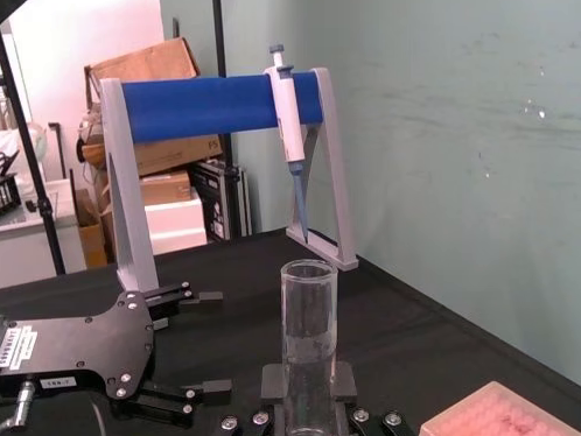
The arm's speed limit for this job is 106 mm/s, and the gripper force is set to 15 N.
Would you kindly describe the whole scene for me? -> A table with a black covering stands beside a pale green wall, holding lab equipment and a black robotic gripper on the left. A pipette hangs from a stand with a blue crossbar and grey legs, and a clear glass tube is held in front. Cardboard boxes and other items are piled up in the background.
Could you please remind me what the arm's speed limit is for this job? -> The arm's speed limit is 106 mm/s.
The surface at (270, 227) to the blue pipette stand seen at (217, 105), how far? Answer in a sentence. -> The real-world distance between the surface at (270, 227) and the blue pipette stand seen at (217, 105) is approximately 114.0 centimetres.
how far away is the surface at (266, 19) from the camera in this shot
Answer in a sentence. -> The z-distance from the camera to the surface at (266, 19) is 138.0 centimetres.
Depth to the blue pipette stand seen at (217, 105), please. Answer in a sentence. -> The z-distance from the camera to the blue pipette stand seen at (217, 105) is 55.5 centimetres.
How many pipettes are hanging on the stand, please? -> Just one pipette.
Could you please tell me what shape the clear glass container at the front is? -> It is a tall, upright cylinder with an open, round top.
